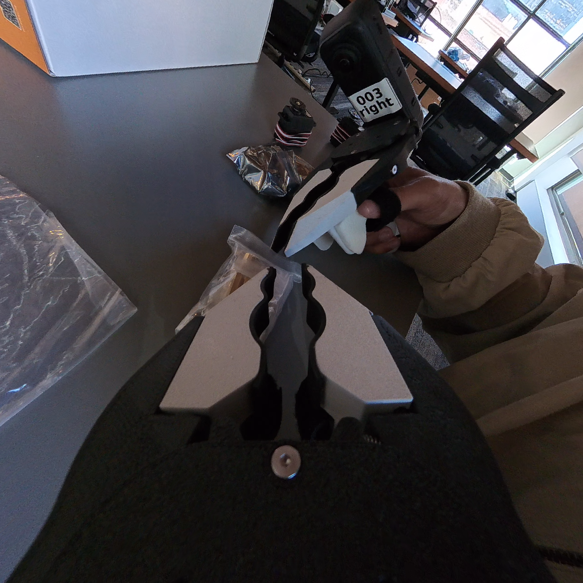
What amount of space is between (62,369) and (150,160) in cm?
18.1

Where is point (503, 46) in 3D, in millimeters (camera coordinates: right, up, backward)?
(1096, 1263, -1263)

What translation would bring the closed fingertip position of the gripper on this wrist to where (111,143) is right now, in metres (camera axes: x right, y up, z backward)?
(-0.153, 0.111, -0.055)

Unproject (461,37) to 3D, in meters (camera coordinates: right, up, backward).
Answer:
(2.905, 4.343, -4.183)

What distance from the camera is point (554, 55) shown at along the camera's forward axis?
3760 millimetres

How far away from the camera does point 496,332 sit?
0.273m

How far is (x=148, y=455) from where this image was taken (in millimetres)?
54

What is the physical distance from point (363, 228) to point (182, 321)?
0.523 ft

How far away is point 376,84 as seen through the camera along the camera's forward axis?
196 millimetres

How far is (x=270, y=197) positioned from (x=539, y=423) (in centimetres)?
30.0

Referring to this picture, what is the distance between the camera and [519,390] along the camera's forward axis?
20.6cm

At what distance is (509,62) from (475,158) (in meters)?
0.467

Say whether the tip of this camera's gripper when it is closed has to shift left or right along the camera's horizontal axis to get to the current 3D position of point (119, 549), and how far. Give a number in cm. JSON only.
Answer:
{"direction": "left", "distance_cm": 2.8}

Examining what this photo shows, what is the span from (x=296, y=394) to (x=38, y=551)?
0.139 meters

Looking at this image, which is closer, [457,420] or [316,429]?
[457,420]

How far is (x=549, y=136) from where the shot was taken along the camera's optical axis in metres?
4.151

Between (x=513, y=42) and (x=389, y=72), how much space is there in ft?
20.881

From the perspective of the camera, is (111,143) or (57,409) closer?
(57,409)

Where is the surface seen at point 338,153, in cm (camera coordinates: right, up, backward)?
(4.4, 12.8, -22.8)

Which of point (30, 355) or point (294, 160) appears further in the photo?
point (294, 160)

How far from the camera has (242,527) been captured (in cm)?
4.1

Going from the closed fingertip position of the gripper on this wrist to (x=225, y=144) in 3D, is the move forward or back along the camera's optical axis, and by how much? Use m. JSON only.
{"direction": "forward", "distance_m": 0.121}

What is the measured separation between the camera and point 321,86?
8.946ft

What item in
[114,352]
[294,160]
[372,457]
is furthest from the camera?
[294,160]

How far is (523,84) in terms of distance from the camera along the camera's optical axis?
1.298 meters

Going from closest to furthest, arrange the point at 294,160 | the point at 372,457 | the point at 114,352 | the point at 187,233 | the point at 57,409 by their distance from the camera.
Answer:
the point at 372,457, the point at 57,409, the point at 114,352, the point at 187,233, the point at 294,160

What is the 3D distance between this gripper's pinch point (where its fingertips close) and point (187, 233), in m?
0.100
